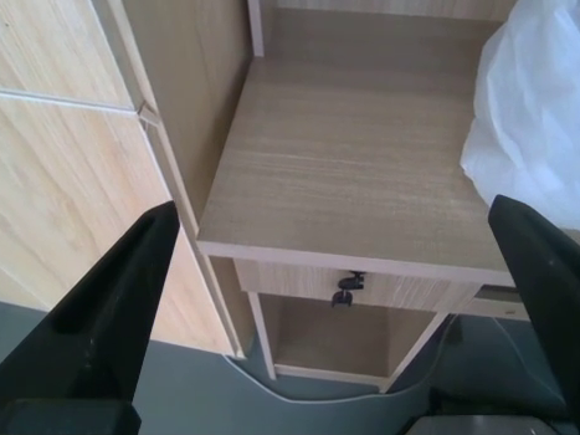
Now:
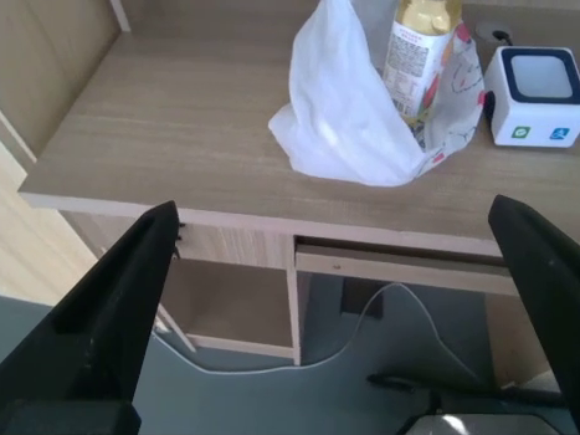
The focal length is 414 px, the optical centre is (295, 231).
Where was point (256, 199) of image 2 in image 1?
[461, 248]
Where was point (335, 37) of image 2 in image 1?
[565, 77]
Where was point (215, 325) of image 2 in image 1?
[303, 354]
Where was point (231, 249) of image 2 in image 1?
[401, 294]
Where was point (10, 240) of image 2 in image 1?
hidden
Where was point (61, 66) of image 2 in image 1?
[211, 97]
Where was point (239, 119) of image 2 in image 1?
[411, 156]
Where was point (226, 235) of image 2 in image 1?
[405, 282]
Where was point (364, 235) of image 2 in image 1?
out of view
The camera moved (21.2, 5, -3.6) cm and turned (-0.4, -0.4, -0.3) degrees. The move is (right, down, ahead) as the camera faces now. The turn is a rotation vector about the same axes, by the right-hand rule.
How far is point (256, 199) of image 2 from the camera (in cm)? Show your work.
In image 1: (461, 248)
Lens distortion: small
Corrected for the turn = (461, 248) rotated by (0.4, 0.4, 0.3) degrees = (464, 246)
Shift in x = 464 − 256 = 208 px
Pixels from centre = 464 − 295 = 169 px
Depth = (focal length × move right − pixels from centre × move ahead) ÷ shift = (414 × 21.2 − 169 × (-3.6)) ÷ 208 = (8776.8 − (-608.4)) ÷ 208 = 9385.2 ÷ 208 = 45.1 cm
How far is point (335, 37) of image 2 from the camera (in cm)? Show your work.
In image 1: (565, 77)
Lens distortion: small
Corrected for the turn = (565, 77) rotated by (0.4, 0.4, 0.3) degrees = (571, 74)
Shift in x = 571 − 335 = 236 px
Pixels from centre = 571 − 295 = 276 px
Depth = (focal length × move right − pixels from centre × move ahead) ÷ shift = (414 × 21.2 − 276 × (-3.6)) ÷ 236 = (8776.8 − (-993.6)) ÷ 236 = 9770.4 ÷ 236 = 41.4 cm
